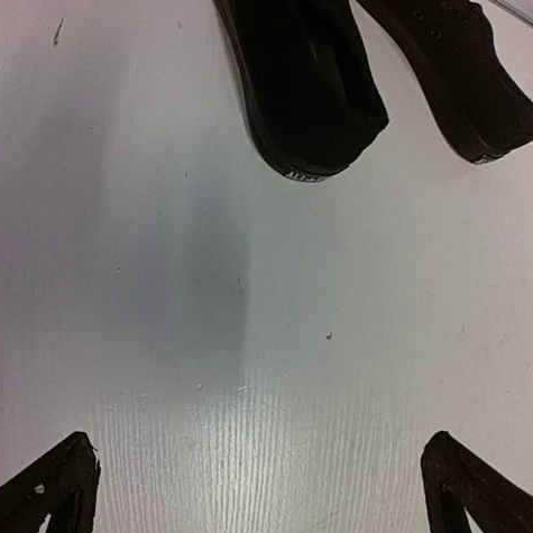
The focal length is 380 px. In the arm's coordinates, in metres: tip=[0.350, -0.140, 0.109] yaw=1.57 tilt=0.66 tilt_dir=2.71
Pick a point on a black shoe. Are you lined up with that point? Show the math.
Black shoe: at (486, 117)
Where the gripper would land, going straight down: (203, 386)
Offset right in the picture ~ 0.198 m
Offset up in the picture ~ 0.179 m
Picture right, in the arm's axes = (cos(yaw), sin(yaw)) = (cos(1.57), sin(1.57)) = (0.001, 1.000)
Picture up, in the arm's axes = (-sin(yaw), cos(yaw)) = (-1.000, 0.001)
Move = offset right * picture right + offset up * picture up = 0.198 * (0.001, 1.000) + 0.179 * (-1.000, 0.001) = (-0.179, 0.198) m
Target = tip + move = (0.350, -0.140) + (-0.179, 0.198) = (0.171, 0.058) m
Distance to move = sqrt((-0.179)**2 + 0.198**2) = 0.267 m
Lined up (within 0.02 m)? 0.267 >= 0.02, so no
